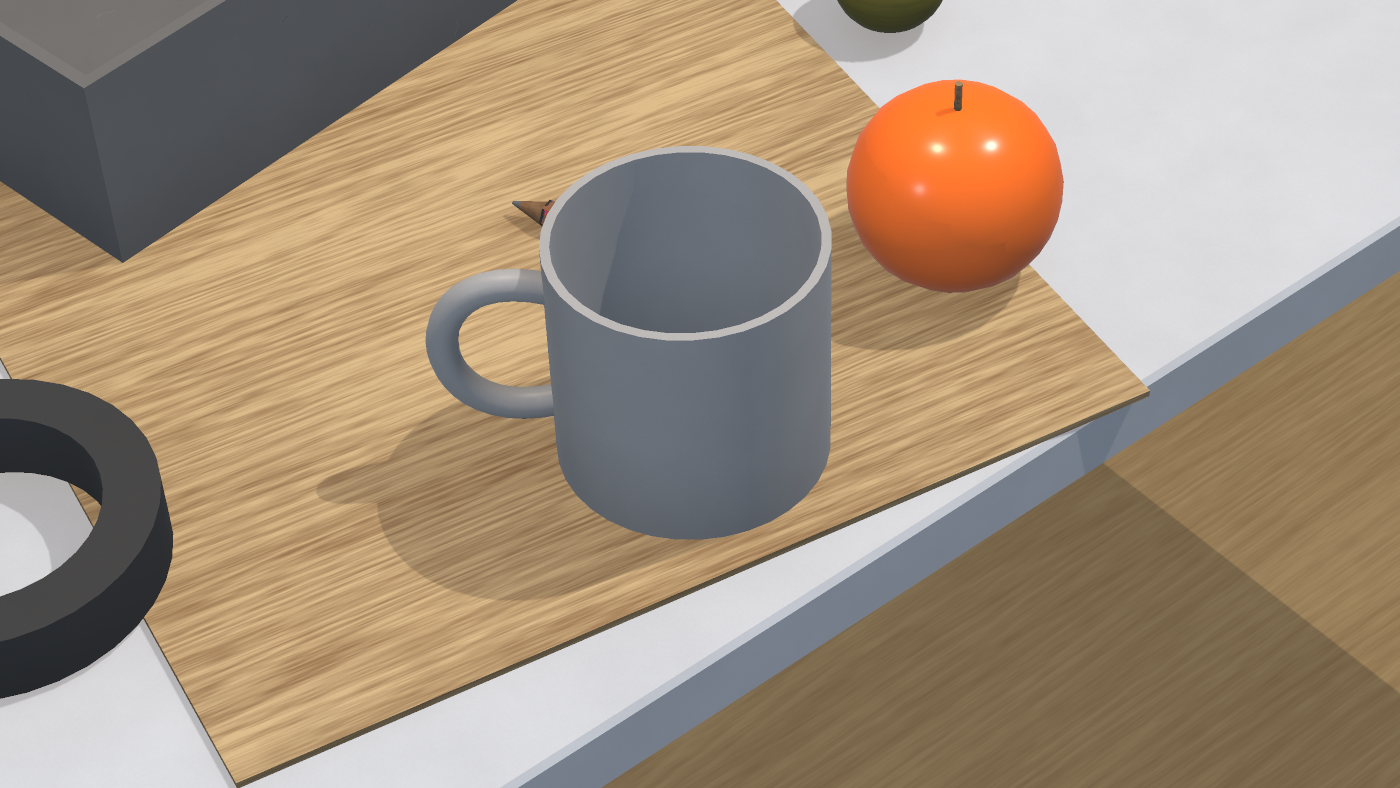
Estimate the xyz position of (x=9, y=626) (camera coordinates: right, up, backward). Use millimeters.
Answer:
(-198, -67, -844)

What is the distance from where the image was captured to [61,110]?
95.9cm

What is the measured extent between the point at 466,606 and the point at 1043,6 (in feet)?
1.15

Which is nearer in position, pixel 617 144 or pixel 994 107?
pixel 994 107

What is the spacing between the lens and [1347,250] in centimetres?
98.3

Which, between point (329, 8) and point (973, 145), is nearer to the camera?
point (973, 145)

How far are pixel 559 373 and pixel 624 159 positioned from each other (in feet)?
0.23

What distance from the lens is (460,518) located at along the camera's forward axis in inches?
35.54

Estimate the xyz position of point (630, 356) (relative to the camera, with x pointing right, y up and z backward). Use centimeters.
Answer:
(-2.0, 1.1, -84.4)

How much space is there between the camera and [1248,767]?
1.79m

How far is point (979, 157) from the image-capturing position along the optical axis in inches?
36.40

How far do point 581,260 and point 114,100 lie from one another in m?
0.17

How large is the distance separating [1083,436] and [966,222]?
0.08 m

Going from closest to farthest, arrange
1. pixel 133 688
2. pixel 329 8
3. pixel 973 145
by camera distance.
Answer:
pixel 133 688, pixel 973 145, pixel 329 8

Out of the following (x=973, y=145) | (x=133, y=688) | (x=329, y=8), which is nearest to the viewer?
(x=133, y=688)

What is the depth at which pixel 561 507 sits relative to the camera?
90.5 cm

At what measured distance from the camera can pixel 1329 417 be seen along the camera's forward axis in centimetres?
200.1

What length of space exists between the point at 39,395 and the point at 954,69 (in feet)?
1.15

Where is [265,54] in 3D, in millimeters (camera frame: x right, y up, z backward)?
(-147, 115, -997)

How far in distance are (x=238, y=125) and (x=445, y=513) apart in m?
0.18

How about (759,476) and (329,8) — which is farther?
(329,8)

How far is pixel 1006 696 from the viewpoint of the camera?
183.5 centimetres

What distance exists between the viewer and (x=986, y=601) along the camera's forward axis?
6.206 feet
